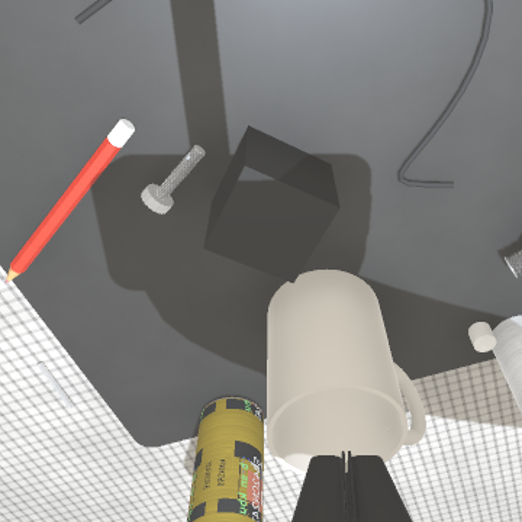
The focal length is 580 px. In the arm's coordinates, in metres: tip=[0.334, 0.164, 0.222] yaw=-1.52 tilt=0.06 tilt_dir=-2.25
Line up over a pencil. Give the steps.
Pencil: pixel (71, 197)
Going straight down, the gripper lands at: (300, 109)
Gap right in the image ≈ -0.142 m
Gap up in the image ≈ -0.052 m
Image right, in the arm's axes = (cos(yaw), sin(yaw)) = (cos(-1.52), sin(-1.52)) = (0.051, -0.999)
Image up, in the arm's axes = (-sin(yaw), cos(yaw)) = (0.999, 0.051)
Move = gap right × image right + gap up × image up = -0.142 × (0.051, -0.999) + (-0.052) × (0.999, 0.051) = (-0.059, 0.139) m
New position = tip + move = (0.334, 0.164) + (-0.059, 0.139) = (0.275, 0.303) m
Length of the move = √((-0.059)² + 0.139²) = 0.151 m
Lined up before moving (within 0.02 m)? 0.151 ≥ 0.02, so no
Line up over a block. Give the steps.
Block: pixel (271, 206)
Going straight down, the gripper lands at: (300, 109)
Gap right in the image ≈ -0.019 m
Gap up in the image ≈ -0.034 m
Image right, in the arm's axes = (cos(yaw), sin(yaw)) = (cos(-1.52), sin(-1.52)) = (0.051, -0.999)
Image up, in the arm's axes = (-sin(yaw), cos(yaw)) = (0.999, 0.051)
Move = gap right × image right + gap up × image up = -0.019 × (0.051, -0.999) + (-0.034) × (0.999, 0.051) = (-0.035, 0.017) m
New position = tip + move = (0.334, 0.164) + (-0.035, 0.017) = (0.299, 0.181) m
Length of the move = √((-0.035)² + 0.017²) = 0.039 m
Lined up before moving (within 0.02 m)? 0.039 ≥ 0.02, so no
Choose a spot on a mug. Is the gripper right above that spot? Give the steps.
Mug: pixel (334, 353)
Going straight down, the gripper lands at: (300, 109)
Gap right in the image ≈ 0.016 m
Gap up in the image ≈ -0.117 m
Image right, in the arm's axes = (cos(yaw), sin(yaw)) = (cos(-1.52), sin(-1.52)) = (0.051, -0.999)
Image up, in the arm's axes = (-sin(yaw), cos(yaw)) = (0.999, 0.051)
Move = gap right × image right + gap up × image up = 0.016 × (0.051, -0.999) + (-0.117) × (0.999, 0.051) = (-0.116, -0.022) m
New position = tip + move = (0.334, 0.164) + (-0.116, -0.022) = (0.218, 0.142) m
Length of the move = √((-0.116)² + (-0.022)²) = 0.118 m
Lined up (within 0.02 m)? 0.118 ≥ 0.02, so no
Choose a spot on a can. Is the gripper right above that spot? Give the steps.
Can: pixel (228, 463)
Going straight down, the gripper lands at: (300, 109)
Gap right in the image ≈ -0.055 m
Gap up in the image ≈ -0.240 m
Image right, in the arm's axes = (cos(yaw), sin(yaw)) = (cos(-1.52), sin(-1.52)) = (0.051, -0.999)
Image up, in the arm's axes = (-sin(yaw), cos(yaw)) = (0.999, 0.051)
Move = gap right × image right + gap up × image up = -0.055 × (0.051, -0.999) + (-0.240) × (0.999, 0.051) = (-0.243, 0.043) m
New position = tip + move = (0.334, 0.164) + (-0.243, 0.043) = (0.091, 0.207) m
Length of the move = √((-0.243)² + 0.043²) = 0.247 m
Lined up (within 0.02 m)? 0.247 ≥ 0.02, so no
